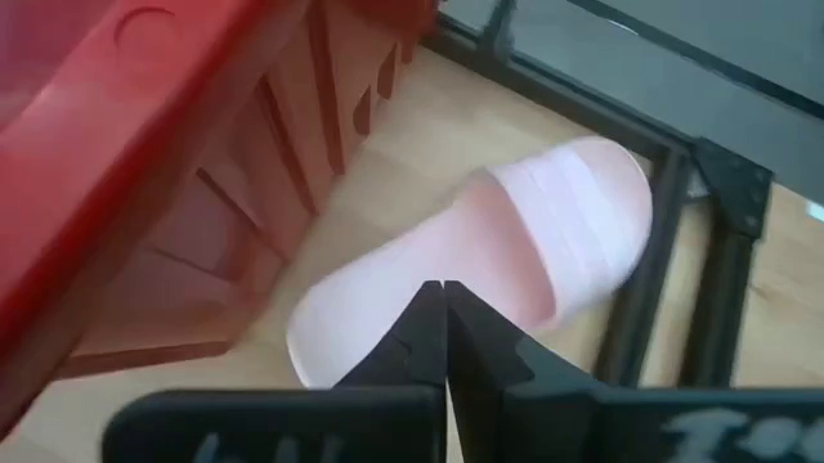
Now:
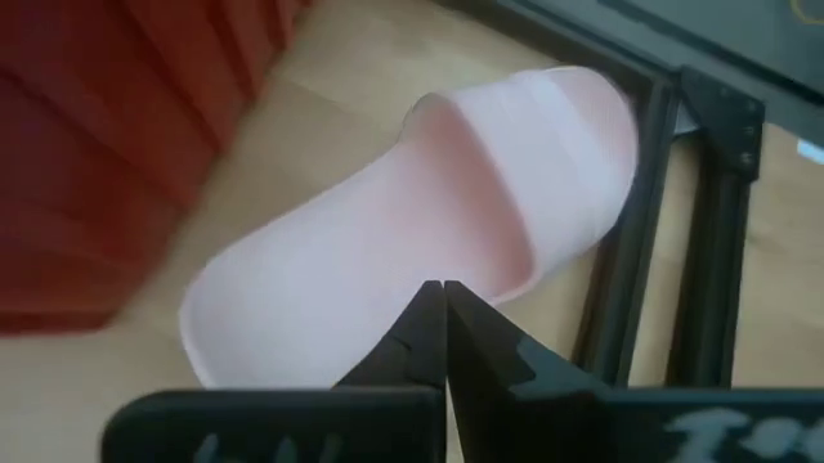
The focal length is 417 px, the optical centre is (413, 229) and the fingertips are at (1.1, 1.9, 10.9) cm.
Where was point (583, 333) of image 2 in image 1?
[599, 365]
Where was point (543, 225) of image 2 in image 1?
[564, 274]
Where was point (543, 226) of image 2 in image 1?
[564, 275]
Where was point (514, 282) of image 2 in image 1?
[539, 319]
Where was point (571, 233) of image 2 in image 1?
[588, 281]
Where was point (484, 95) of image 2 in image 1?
[520, 169]
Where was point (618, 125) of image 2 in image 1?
[634, 190]
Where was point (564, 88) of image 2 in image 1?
[587, 161]
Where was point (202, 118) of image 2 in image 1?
[308, 190]
